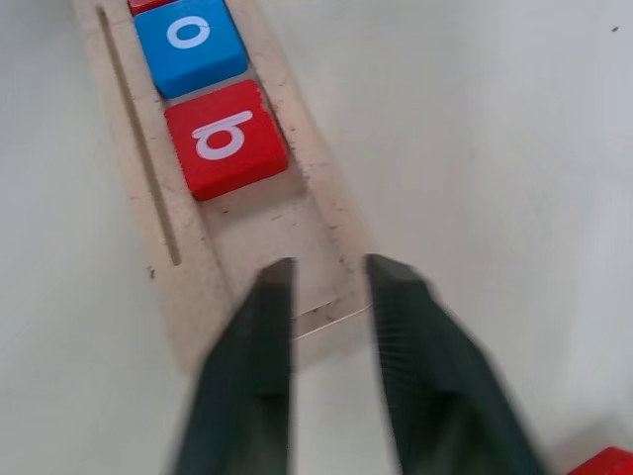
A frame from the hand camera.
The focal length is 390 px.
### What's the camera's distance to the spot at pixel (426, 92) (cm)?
about 14.8 centimeters

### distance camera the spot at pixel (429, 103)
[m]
about 0.147 meters

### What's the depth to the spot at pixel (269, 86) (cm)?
about 13.2 centimeters

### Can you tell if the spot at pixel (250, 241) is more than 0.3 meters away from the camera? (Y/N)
N

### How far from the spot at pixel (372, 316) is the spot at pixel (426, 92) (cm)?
about 9.8 centimeters

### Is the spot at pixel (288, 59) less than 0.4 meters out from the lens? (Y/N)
Y

